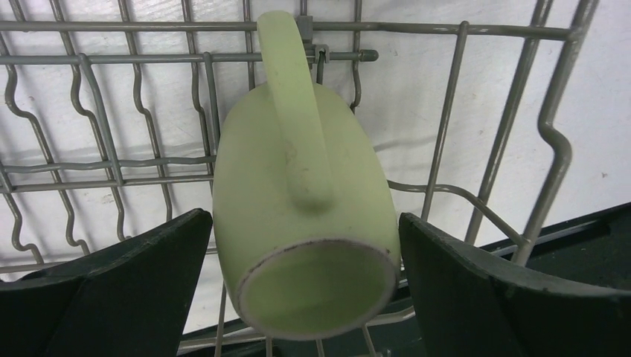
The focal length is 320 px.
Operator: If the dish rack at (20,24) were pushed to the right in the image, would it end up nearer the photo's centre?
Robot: Yes.
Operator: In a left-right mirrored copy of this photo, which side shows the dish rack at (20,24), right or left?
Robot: Right.
